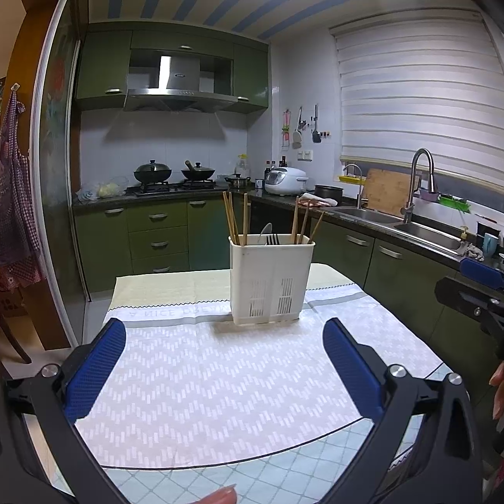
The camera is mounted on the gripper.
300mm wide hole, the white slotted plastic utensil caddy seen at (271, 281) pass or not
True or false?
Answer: True
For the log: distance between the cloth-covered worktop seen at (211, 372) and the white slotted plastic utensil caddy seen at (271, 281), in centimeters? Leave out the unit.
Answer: 18.2
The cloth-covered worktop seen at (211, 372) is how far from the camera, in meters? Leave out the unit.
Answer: 0.324
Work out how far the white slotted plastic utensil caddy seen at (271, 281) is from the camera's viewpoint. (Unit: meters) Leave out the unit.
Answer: 0.404
